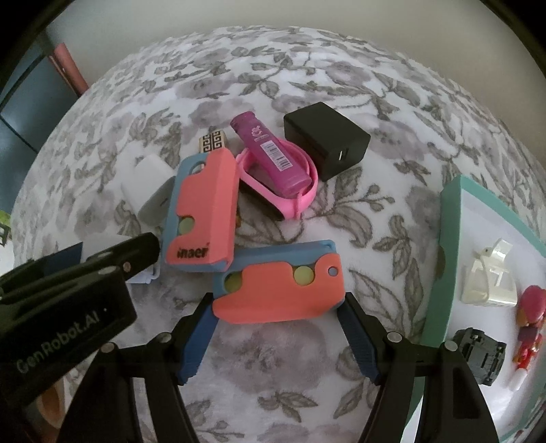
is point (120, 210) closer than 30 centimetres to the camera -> Yes
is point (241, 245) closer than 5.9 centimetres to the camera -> No
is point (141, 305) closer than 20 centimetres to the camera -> Yes
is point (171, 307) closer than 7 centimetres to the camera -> No
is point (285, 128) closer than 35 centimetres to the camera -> Yes
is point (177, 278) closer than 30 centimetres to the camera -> Yes
